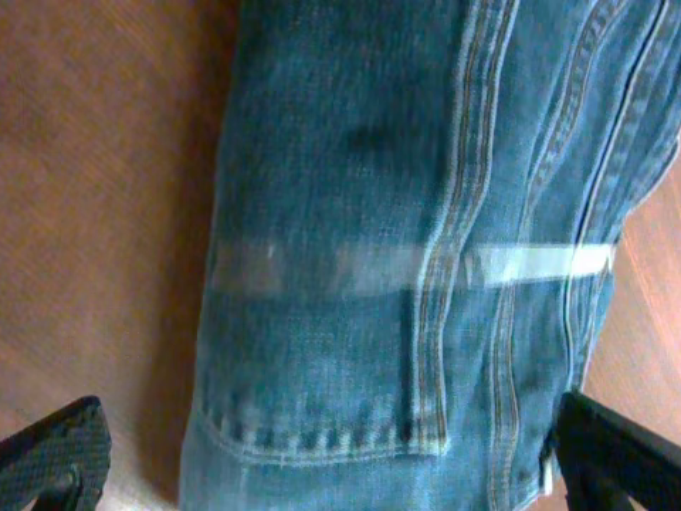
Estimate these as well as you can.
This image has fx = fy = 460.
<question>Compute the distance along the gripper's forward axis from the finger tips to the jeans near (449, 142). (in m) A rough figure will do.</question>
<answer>0.05 meters</answer>
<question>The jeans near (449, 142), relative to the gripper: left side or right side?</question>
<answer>right</answer>
